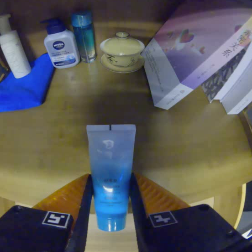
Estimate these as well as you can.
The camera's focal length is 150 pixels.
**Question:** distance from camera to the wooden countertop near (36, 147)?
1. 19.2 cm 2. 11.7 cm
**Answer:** 1.

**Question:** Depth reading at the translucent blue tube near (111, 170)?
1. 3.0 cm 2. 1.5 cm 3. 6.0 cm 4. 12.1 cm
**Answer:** 4.

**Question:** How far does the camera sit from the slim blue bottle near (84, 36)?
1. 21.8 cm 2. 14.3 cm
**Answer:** 1.

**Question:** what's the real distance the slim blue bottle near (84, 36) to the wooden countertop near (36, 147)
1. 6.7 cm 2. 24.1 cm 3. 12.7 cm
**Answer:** 2.

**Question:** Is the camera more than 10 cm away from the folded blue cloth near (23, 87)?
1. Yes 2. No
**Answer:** 1.

